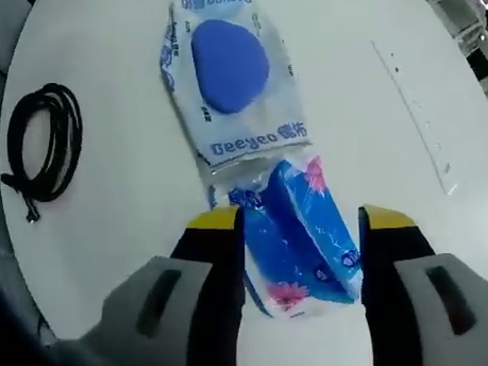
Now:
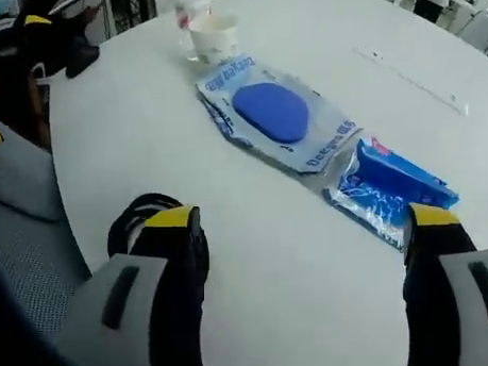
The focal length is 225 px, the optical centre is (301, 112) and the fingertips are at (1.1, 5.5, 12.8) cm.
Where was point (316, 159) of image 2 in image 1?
[223, 147]
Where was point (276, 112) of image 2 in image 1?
[229, 66]
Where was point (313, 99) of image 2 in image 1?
[281, 75]
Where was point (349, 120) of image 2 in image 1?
[302, 124]
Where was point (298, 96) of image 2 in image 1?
[267, 61]
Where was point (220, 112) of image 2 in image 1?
[174, 35]
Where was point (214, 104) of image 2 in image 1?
[174, 23]
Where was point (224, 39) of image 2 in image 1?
out of view
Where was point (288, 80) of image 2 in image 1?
[271, 37]
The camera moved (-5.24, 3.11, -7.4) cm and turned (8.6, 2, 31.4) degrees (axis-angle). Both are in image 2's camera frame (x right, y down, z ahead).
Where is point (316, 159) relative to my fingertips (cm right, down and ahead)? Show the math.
In image 1: (223, 147)
Lens distortion: small
Without the rotation = (223, 147) rotated by (-8.6, -2, -31.4) degrees = (251, 222)
Disparity in x = 251 − 316 = -65 px
Pixels from centre = 251 − 301 = -50 px
Depth = (focal length × move right − pixels from centre × move ahead) / disparity = (225 × (-5.24) − (-50) × (-7.4)) / (-65) = (-1179 − 370) / (-65) = -1549 / (-65) = 23.8 cm
Right of the camera = (x − centre x) × depth / focal length = (316 − 301) × 23.8 / 225 = 1.6 cm
Down from the camera = (y − centre y) × depth / focal length = (159 − 112) × 23.8 / 225 = 5.0 cm
Offset = (right, down, depth) − fingertips = (1.6, 5.0, 23.8) − (1.1, 5.5, 12.8) = (0.5, -0.5, 11.0) cm
Would closing now pinch that exact spot? no
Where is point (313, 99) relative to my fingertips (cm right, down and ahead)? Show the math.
In image 1: (281, 75)
Lens distortion: small
Without the rotation = (281, 75) rotated by (-8.6, -2, -31.4) degrees = (266, 125)
Disparity in x = 266 − 313 = -47 px
Pixels from centre = 266 − 301 = -35 px
Depth = (focal length × move right − pixels from centre × move ahead) / disparity = (225 × (-5.24) − (-35) × (-7.4)) / (-47) = (-1179 − 259) / (-47) = -1438 / (-47) = 30.6 cm
Right of the camera = (x − centre x) × depth / focal length = (313 − 301) × 30.6 / 225 = 1.6 cm
Down from the camera = (y − centre y) × depth / focal length = (99 − 112) × 30.6 / 225 = -1.8 cm
Offset = (right, down, depth) − fingertips = (1.6, -1.8, 30.6) − (1.1, 5.5, 12.8) = (0.5, -7.3, 17.8) cm
Would closing now pinch that exact spot? no
